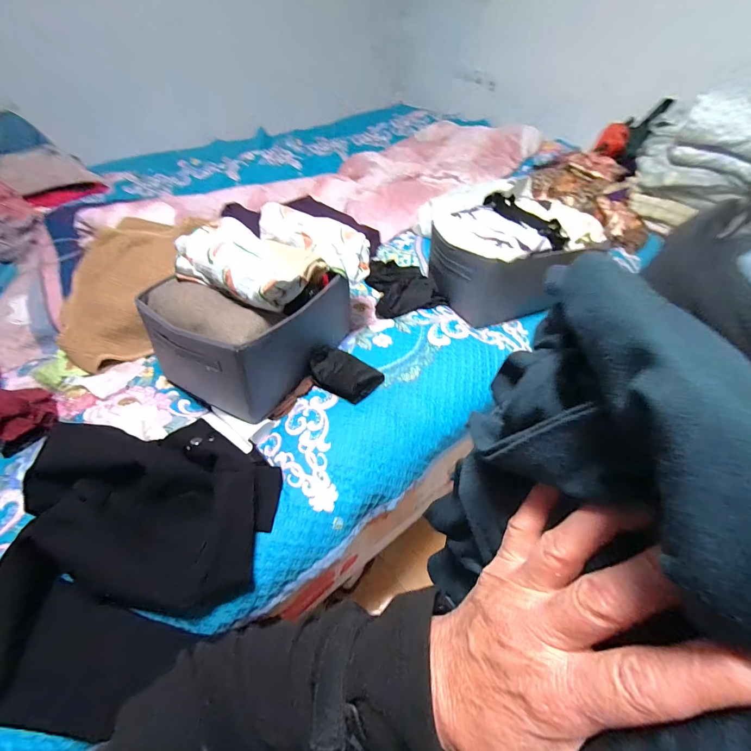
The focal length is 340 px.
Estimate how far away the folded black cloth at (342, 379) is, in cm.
70.8
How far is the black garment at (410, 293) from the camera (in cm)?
94.9
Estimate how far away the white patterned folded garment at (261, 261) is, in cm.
65.3
